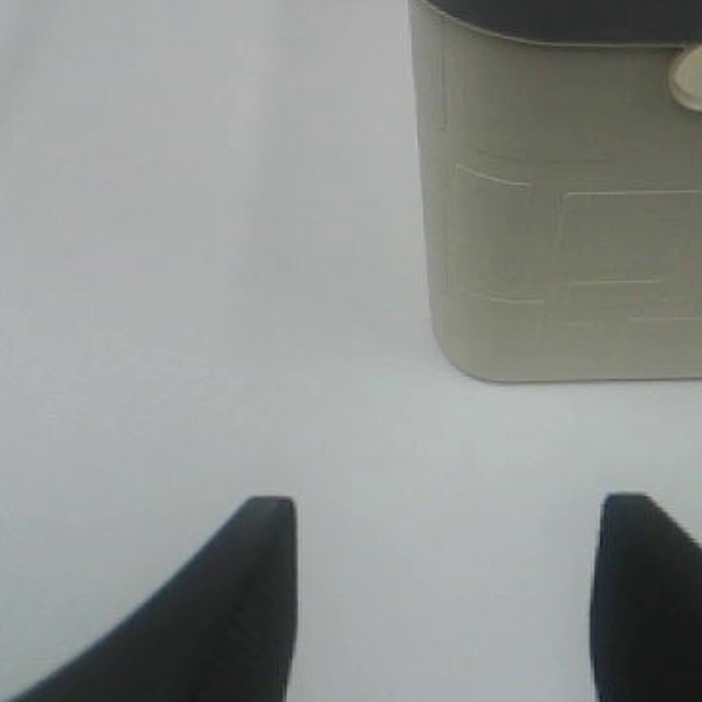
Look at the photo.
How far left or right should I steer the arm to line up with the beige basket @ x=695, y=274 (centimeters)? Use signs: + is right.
+9
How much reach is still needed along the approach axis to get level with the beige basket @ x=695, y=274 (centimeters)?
21
